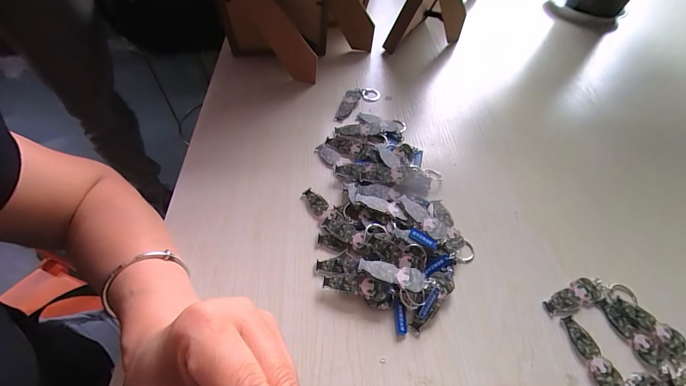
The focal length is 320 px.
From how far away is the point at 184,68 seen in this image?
1.178m

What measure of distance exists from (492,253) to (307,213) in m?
0.195

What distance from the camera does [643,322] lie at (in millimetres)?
285

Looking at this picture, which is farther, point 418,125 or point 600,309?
point 418,125

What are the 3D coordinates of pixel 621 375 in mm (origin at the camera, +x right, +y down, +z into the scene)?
(229, 150, 260)

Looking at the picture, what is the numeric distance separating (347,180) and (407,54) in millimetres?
295

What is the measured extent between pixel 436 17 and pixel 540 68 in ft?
1.171

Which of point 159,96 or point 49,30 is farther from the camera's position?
point 159,96

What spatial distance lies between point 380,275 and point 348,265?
0.105ft

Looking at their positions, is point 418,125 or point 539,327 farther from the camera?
point 418,125

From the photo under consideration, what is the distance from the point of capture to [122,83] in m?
1.269

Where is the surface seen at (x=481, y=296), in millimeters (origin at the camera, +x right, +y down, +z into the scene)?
(130, 97, 297)

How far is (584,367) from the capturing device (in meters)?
0.264

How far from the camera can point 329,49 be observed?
0.546 meters

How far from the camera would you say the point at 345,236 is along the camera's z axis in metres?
0.314

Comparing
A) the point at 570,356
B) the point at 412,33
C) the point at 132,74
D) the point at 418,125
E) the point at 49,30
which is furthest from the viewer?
the point at 132,74

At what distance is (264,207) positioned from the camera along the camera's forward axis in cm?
34.7

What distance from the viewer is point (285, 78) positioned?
475mm

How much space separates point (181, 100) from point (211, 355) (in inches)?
53.84

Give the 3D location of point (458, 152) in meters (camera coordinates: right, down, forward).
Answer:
(0.148, -0.052, 0.408)

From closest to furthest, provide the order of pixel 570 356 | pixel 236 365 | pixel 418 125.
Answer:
pixel 236 365
pixel 570 356
pixel 418 125

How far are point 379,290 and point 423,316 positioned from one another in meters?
0.044

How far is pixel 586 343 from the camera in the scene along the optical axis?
10.74 inches
